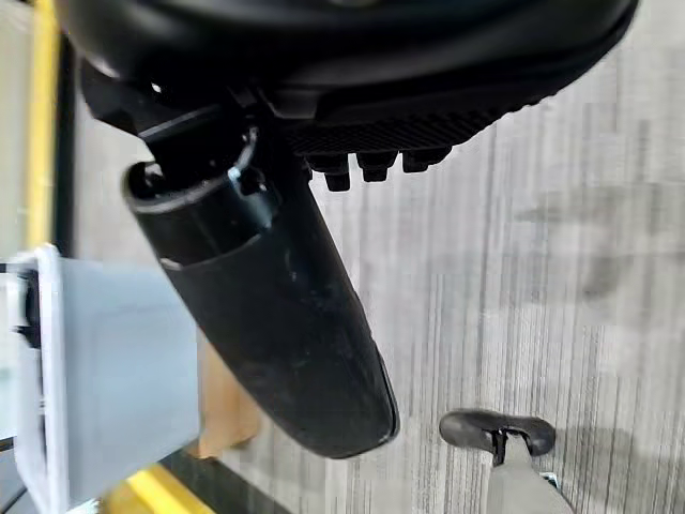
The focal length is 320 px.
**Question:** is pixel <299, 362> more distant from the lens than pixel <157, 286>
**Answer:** no

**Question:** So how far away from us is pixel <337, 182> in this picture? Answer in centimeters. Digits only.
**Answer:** 13.7

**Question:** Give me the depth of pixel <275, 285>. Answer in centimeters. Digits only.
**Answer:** 6.9

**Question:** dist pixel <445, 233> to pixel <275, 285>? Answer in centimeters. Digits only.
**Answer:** 60.9

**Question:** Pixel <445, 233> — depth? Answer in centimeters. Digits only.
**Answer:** 63.3

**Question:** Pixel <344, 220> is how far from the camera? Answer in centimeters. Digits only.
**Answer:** 80.3

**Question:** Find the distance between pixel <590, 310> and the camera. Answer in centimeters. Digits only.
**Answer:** 50.0

